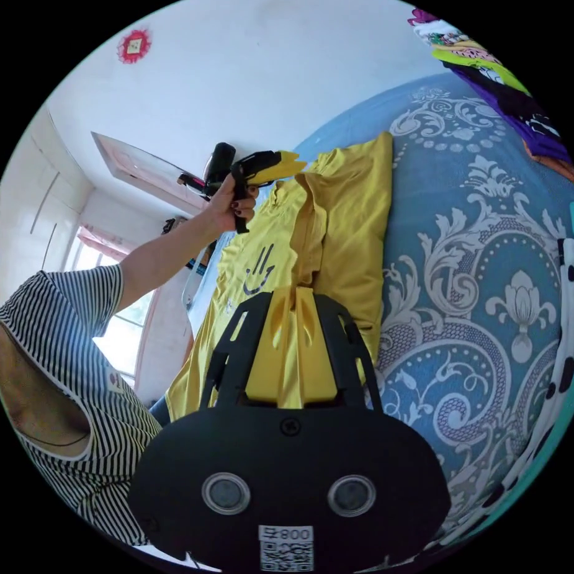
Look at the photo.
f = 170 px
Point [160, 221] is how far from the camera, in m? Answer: Depth: 2.81 meters.
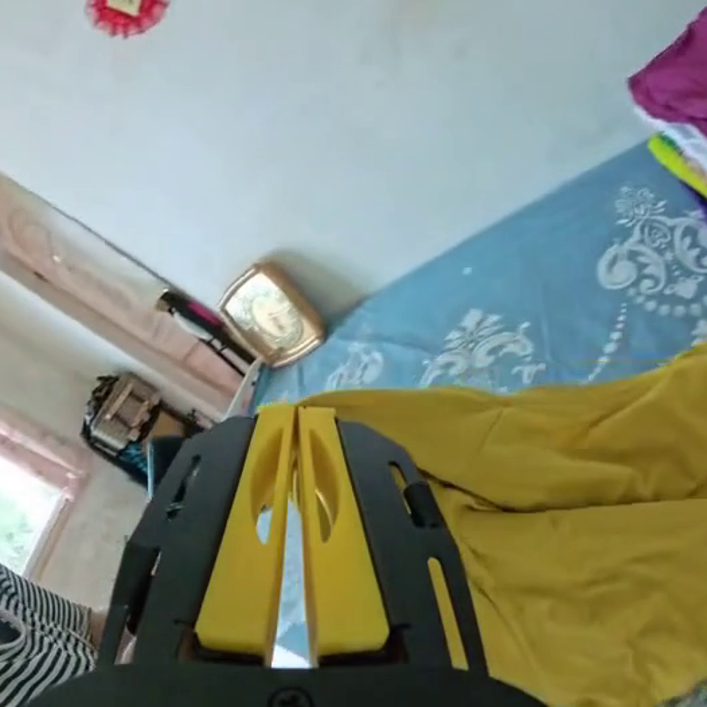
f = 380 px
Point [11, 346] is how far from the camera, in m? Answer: Depth: 2.63 meters.
